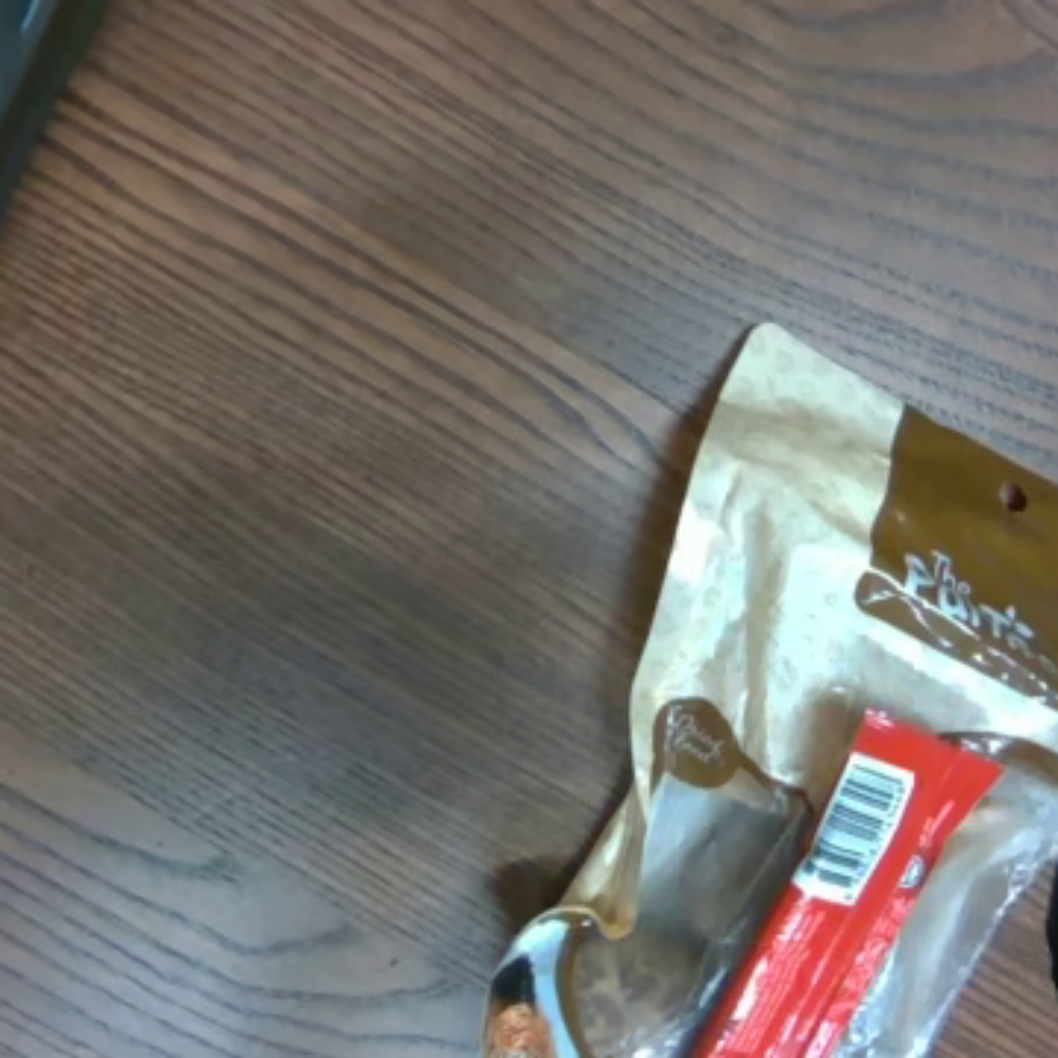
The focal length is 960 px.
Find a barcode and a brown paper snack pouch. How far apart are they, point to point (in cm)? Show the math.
Barcode: pixel (874, 789), depth ≈ 20.3 cm
Brown paper snack pouch: pixel (897, 583), depth ≈ 21.2 cm
Difference across the image ≈ 4.4 cm
Depth difference = 21.2 - 20.3 = 0.9 cm
Total distance = √(difference across the image² + depth difference²) = √(4.4² + 0.9²) = 4.5 cm
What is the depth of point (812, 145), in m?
0.238
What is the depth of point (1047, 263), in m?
0.239
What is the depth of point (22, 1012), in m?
0.265
